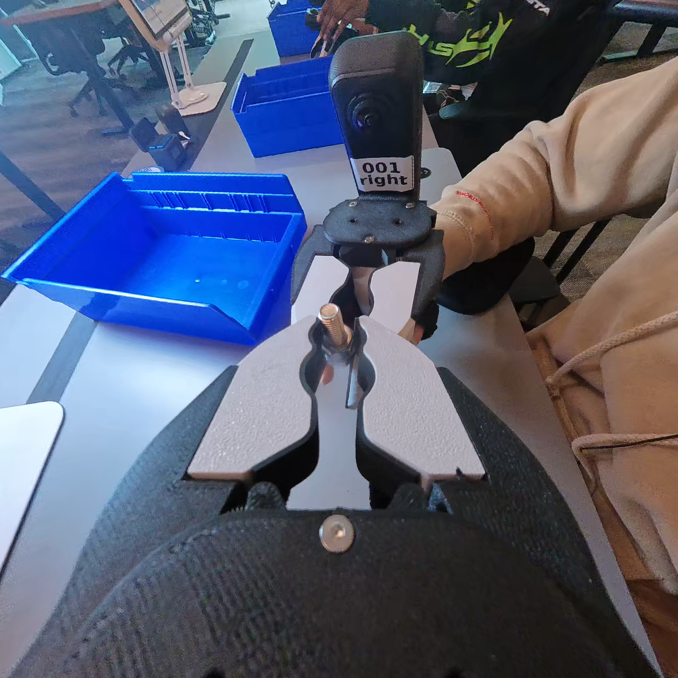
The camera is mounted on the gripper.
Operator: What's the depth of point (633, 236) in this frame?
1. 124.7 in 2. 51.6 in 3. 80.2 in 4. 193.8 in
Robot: 2
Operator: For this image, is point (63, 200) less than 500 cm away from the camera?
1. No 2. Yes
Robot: 2
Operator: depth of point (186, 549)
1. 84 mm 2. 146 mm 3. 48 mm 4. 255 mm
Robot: 3
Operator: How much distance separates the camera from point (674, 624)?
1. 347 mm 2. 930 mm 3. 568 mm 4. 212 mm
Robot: 4
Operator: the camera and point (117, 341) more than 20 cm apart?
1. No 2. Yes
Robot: 2
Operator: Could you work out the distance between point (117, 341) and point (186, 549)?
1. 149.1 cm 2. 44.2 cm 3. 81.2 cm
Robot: 2
